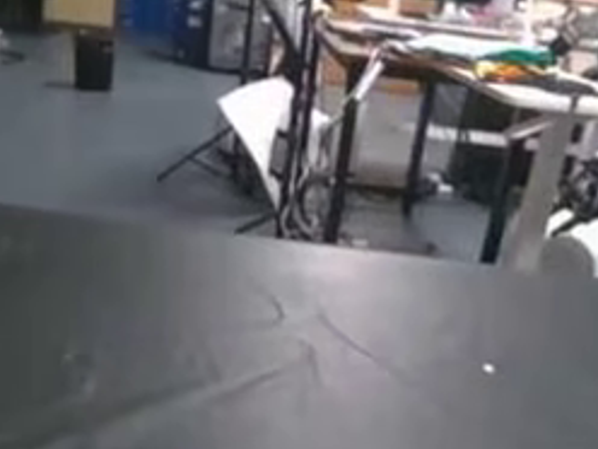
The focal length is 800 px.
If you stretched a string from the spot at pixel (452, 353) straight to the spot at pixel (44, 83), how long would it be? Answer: around 4.98 metres
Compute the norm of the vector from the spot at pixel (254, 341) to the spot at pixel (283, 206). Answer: around 1.94 metres
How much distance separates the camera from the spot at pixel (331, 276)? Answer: around 0.57 metres
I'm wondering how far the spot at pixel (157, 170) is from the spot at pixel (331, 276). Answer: around 3.13 metres
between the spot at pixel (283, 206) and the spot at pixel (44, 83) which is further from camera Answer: the spot at pixel (44, 83)
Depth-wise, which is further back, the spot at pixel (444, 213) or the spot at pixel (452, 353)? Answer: the spot at pixel (444, 213)
